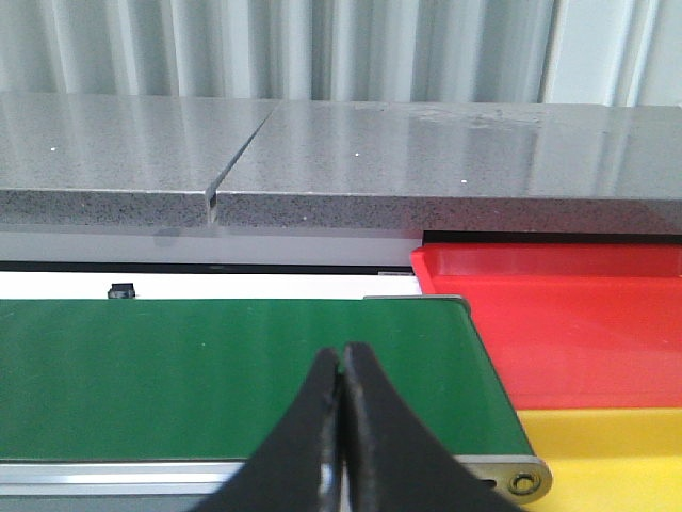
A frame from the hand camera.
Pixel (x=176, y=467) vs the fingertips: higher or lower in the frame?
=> lower
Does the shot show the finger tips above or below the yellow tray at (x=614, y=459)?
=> above
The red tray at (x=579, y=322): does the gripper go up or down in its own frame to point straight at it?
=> down
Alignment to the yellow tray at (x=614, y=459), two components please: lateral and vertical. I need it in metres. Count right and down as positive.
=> (0.17, 0.17)
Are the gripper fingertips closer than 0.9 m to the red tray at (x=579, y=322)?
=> yes
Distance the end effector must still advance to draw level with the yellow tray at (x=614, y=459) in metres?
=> 0.16
